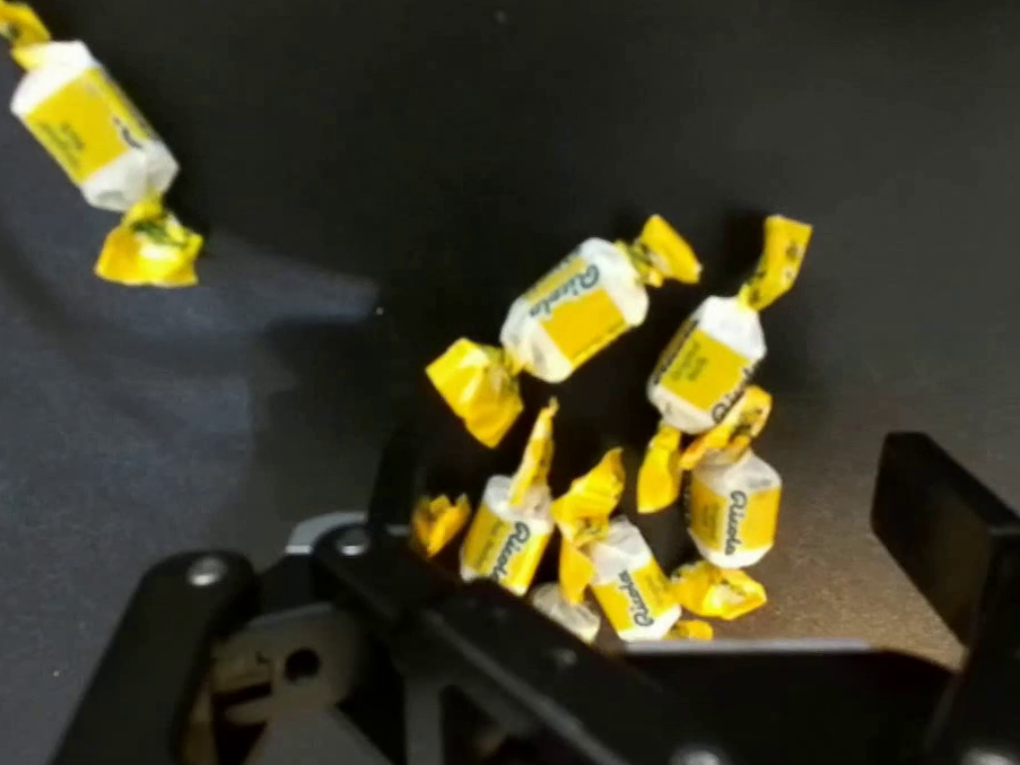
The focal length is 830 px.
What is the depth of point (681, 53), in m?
0.148
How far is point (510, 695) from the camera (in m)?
0.081
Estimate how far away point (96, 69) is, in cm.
13.0
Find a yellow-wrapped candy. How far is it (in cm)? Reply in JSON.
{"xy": [512, 526], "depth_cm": 16.0}
